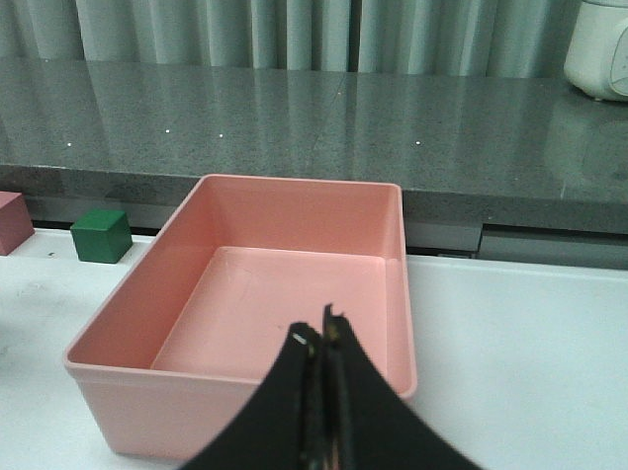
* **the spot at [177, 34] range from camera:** 1159 mm
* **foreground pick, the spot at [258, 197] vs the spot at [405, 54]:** The spot at [258, 197]
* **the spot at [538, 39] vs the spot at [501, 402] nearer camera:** The spot at [501, 402]
